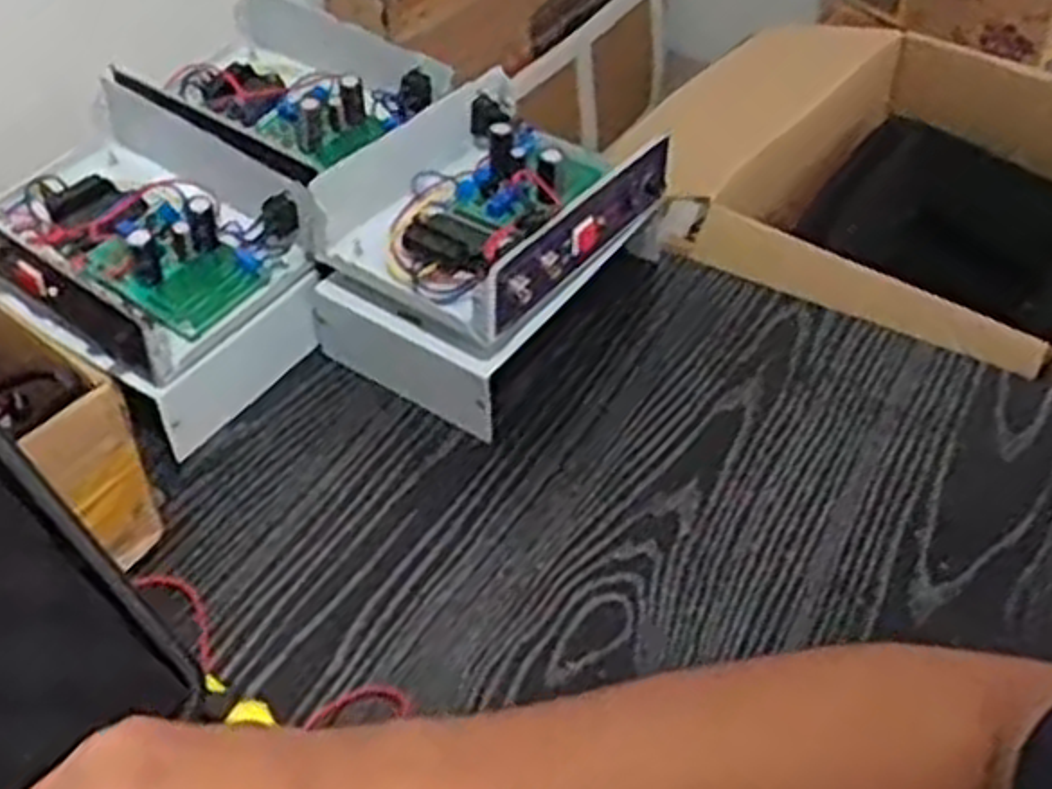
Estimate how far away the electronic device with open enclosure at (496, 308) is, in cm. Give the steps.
Endpoints: (664, 132), (452, 425)
Physical size: about 24.4 cm
Size in pixels = sqrt((664 - 452)^2 + (425 - 132)^2) = 362 px
Focal length: about 1180 px
Distance from the camera = focal length * physical size / size in pixels = 1180 * 24.4 / 362 = 79.5 cm
